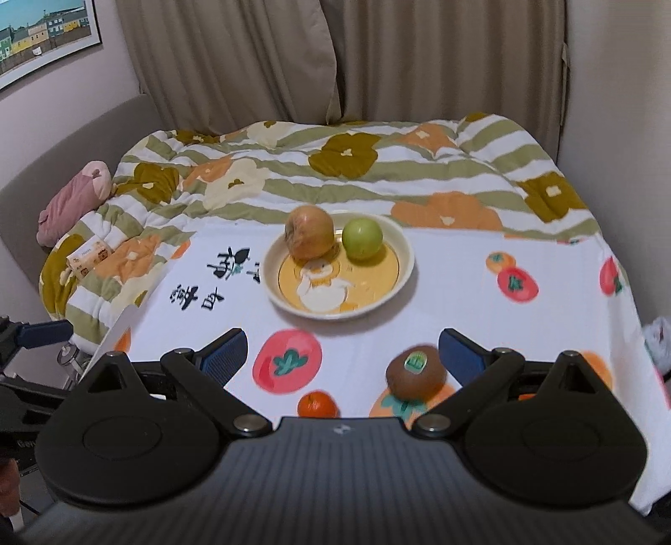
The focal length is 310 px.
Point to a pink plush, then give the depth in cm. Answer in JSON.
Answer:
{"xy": [76, 197], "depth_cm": 84.9}

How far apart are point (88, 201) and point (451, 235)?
3.950ft

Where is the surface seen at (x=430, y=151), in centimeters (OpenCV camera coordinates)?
(31.4, -37.8, 101.8)

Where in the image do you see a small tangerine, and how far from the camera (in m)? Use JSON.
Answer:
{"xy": [317, 405], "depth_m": 0.266}

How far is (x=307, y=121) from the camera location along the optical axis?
1342mm

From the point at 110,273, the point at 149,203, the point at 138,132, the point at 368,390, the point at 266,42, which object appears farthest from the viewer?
the point at 138,132

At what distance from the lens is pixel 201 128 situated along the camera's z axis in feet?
5.023

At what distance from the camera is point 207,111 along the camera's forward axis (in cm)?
146.6

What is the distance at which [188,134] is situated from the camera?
142.9cm

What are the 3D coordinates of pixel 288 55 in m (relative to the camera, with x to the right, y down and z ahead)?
(-0.219, -0.870, 1.115)

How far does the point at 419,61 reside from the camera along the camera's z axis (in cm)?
113.4

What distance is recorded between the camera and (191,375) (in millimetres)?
75

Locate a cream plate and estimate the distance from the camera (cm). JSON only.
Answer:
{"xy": [403, 268], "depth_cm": 39.5}

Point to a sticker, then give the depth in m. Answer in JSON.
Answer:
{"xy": [416, 372], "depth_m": 0.269}

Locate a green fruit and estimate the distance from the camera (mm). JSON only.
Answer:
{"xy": [362, 237], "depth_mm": 407}

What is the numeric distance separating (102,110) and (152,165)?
0.537m

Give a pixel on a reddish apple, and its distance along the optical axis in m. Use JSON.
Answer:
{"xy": [309, 238], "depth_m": 0.401}

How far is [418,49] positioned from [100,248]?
1.448 m

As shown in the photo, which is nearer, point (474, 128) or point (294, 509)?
point (294, 509)

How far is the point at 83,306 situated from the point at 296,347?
30.72 inches

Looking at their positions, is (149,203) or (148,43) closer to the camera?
(149,203)

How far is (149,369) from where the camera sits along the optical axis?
79 mm

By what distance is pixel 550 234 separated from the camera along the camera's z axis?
659mm
